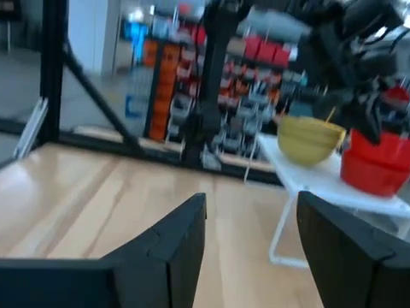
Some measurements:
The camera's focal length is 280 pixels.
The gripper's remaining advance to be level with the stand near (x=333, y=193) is 12 inches.
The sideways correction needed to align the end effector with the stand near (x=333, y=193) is 7 inches right.
